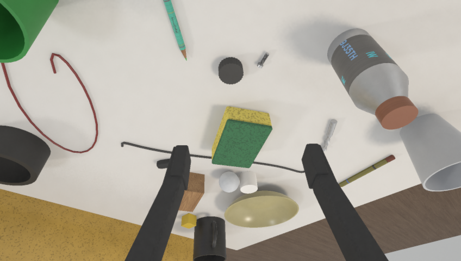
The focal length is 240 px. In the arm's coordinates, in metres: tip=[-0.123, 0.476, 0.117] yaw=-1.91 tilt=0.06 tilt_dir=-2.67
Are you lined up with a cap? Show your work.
Cap: at (230, 70)
Spot straight below the gripper: (231, 25)
Gap right in the image: about -0.002 m
Gap up in the image: about -0.049 m
Image right, in the arm's axes = (cos(yaw), sin(yaw)) = (cos(-1.91), sin(-1.91)) = (-0.333, -0.943)
Image up, in the arm's axes = (-sin(yaw), cos(yaw)) = (0.943, -0.333)
Move = gap right * image right + gap up * image up = -0.002 * (-0.333, -0.943) + (-0.049) * (0.943, -0.333) = (-0.046, 0.018) m
New position = tip + move = (-0.123, 0.476) + (-0.046, 0.018) = (-0.169, 0.494) m
Distance to move = sqrt((-0.046)^2 + 0.018^2) = 0.049 m
Lined up (within 0.02 m)? 0.049 >= 0.02, so no
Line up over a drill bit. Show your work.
Drill bit: at (329, 133)
Spot straight below the gripper: (231, 25)
Gap right in the image: about 0.162 m
Gap up in the image: about -0.179 m
Image right, in the arm's axes = (cos(yaw), sin(yaw)) = (cos(-1.91), sin(-1.91)) = (-0.333, -0.943)
Image up, in the arm's axes = (-sin(yaw), cos(yaw)) = (0.943, -0.333)
Move = gap right * image right + gap up * image up = 0.162 * (-0.333, -0.943) + (-0.179) * (0.943, -0.333) = (-0.223, -0.093) m
New position = tip + move = (-0.123, 0.476) + (-0.223, -0.093) = (-0.346, 0.383) m
Distance to move = sqrt((-0.223)^2 + (-0.093)^2) = 0.242 m
Already lined up (within 0.02 m)? 0.242 >= 0.02, so no
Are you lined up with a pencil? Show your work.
Pencil: at (175, 26)
Spot straight below the gripper: (231, 25)
Gap right in the image: about -0.060 m
Gap up in the image: about 0.003 m
Image right, in the arm's axes = (cos(yaw), sin(yaw)) = (cos(-1.91), sin(-1.91)) = (-0.333, -0.943)
Image up, in the arm's axes = (-sin(yaw), cos(yaw)) = (0.943, -0.333)
Move = gap right * image right + gap up * image up = -0.060 * (-0.333, -0.943) + 0.003 * (0.943, -0.333) = (0.023, 0.056) m
New position = tip + move = (-0.123, 0.476) + (0.023, 0.056) = (-0.100, 0.532) m
Distance to move = sqrt(0.023^2 + 0.056^2) = 0.061 m
Lined up (within 0.02 m)? 0.061 >= 0.02, so no
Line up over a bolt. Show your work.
Bolt: at (262, 60)
Spot straight below the gripper: (231, 25)
Gap right in the image: about 0.038 m
Gap up in the image: about -0.042 m
Image right, in the arm's axes = (cos(yaw), sin(yaw)) = (cos(-1.91), sin(-1.91)) = (-0.333, -0.943)
Image up, in the arm's axes = (-sin(yaw), cos(yaw)) = (0.943, -0.333)
Move = gap right * image right + gap up * image up = 0.038 * (-0.333, -0.943) + (-0.042) * (0.943, -0.333) = (-0.052, -0.022) m
New position = tip + move = (-0.123, 0.476) + (-0.052, -0.022) = (-0.175, 0.454) m
Distance to move = sqrt((-0.052)^2 + (-0.022)^2) = 0.056 m
Already lined up (within 0.02 m)? 0.056 >= 0.02, so no
